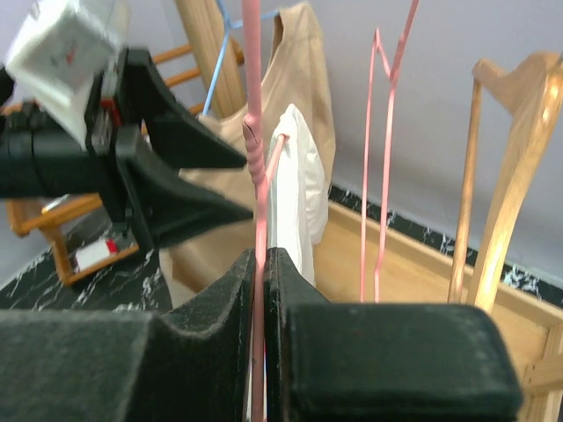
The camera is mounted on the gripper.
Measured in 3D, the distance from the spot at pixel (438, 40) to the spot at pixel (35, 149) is 53 cm.
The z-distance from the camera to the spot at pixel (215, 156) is 29 cm.
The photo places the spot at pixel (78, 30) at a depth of 15 cm.
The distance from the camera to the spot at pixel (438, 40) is 51 cm.
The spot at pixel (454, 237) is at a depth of 72 cm.
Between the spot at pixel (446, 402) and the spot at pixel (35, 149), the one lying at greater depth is the spot at pixel (35, 149).
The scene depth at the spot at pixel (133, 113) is 23 cm.
